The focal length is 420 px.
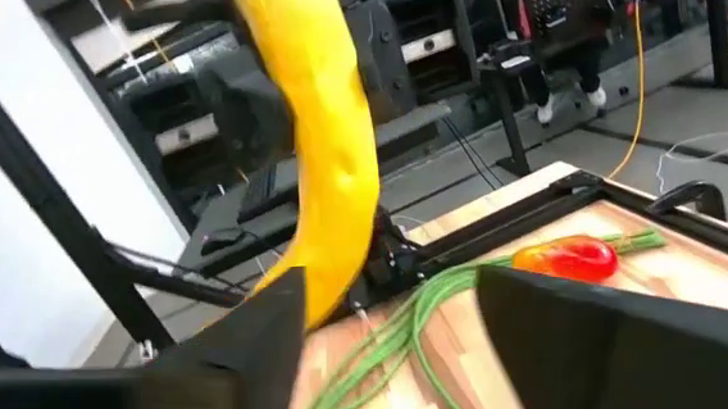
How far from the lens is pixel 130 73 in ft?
10.43

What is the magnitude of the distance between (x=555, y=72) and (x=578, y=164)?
3.566ft

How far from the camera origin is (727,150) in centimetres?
210.9

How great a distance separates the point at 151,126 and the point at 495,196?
0.69m

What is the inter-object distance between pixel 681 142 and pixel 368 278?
2483 mm

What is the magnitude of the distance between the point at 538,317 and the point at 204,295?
1.972 feet

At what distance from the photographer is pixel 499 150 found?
3.23 m

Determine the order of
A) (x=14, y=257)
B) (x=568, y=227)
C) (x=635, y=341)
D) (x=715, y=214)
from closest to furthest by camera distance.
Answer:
1. (x=635, y=341)
2. (x=715, y=214)
3. (x=568, y=227)
4. (x=14, y=257)

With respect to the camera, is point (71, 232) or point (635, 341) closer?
point (635, 341)

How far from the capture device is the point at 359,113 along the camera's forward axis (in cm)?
16.1

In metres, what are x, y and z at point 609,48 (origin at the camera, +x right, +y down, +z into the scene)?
(1.998, -1.274, 3.415)

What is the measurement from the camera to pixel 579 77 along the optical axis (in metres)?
3.12

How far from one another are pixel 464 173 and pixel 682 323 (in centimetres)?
318.7

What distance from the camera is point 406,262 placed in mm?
661

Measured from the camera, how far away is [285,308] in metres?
0.08

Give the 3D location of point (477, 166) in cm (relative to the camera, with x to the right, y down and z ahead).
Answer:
(85.6, -29.0, 316.2)

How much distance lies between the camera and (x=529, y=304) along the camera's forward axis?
0.09 meters

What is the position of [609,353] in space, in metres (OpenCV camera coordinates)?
(0.040, 0.024, 0.067)

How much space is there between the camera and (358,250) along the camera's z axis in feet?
0.54

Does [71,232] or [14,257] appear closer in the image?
[71,232]

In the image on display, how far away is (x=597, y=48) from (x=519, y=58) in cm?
120.9

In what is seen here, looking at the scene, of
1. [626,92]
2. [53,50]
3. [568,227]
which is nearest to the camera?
[568,227]
